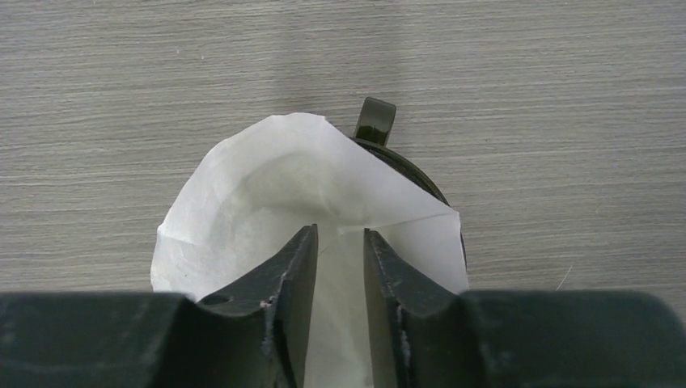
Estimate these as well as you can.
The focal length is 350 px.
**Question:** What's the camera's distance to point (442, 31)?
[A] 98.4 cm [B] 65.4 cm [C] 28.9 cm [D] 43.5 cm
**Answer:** [C] 28.9 cm

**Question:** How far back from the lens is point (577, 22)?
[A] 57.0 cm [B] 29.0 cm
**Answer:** [B] 29.0 cm

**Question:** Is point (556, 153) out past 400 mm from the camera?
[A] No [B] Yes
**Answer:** [A] No

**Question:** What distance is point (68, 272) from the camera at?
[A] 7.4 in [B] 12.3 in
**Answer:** [B] 12.3 in

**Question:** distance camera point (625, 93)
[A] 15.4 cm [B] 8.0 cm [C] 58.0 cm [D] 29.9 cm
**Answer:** [D] 29.9 cm

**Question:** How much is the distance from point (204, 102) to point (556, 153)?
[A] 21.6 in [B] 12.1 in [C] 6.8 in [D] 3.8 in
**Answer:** [B] 12.1 in

